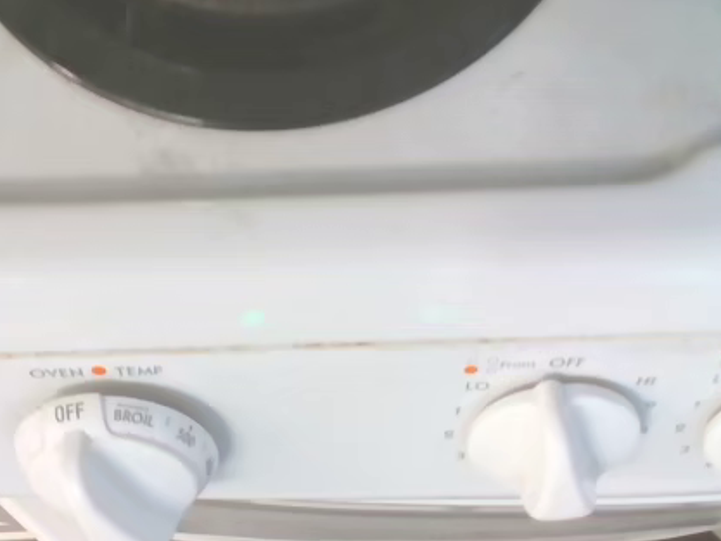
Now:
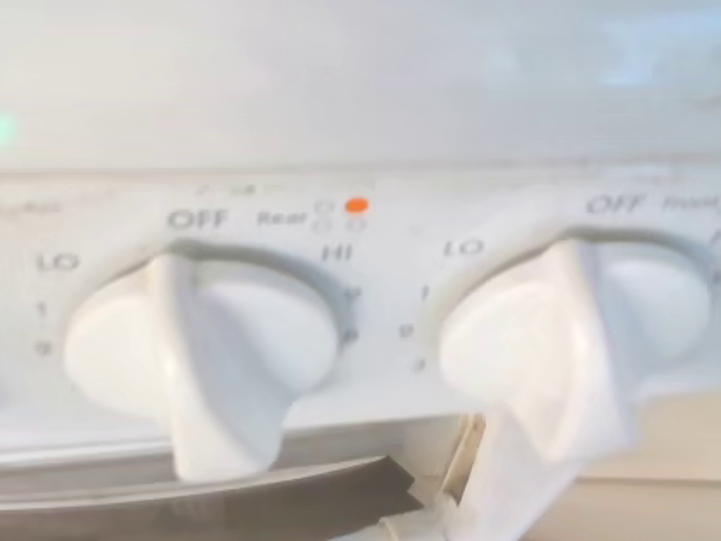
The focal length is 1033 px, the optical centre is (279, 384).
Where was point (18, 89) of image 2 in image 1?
out of view
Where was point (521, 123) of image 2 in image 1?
out of view
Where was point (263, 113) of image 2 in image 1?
out of view
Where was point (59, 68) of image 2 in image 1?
out of view
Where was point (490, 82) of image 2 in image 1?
out of view
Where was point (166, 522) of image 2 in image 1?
out of view
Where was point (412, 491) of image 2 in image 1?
out of view
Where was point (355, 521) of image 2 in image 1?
out of view
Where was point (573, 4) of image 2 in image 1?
out of view
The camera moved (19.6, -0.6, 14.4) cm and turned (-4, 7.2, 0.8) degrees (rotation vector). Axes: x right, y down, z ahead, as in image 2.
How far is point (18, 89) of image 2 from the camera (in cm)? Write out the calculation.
Match in image 1: out of view, so can't triangulate
Estimated depth ≈ 14.3 cm
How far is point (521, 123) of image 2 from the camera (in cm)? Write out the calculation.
Match in image 1: out of view, so can't triangulate
Estimated depth ≈ 15.7 cm
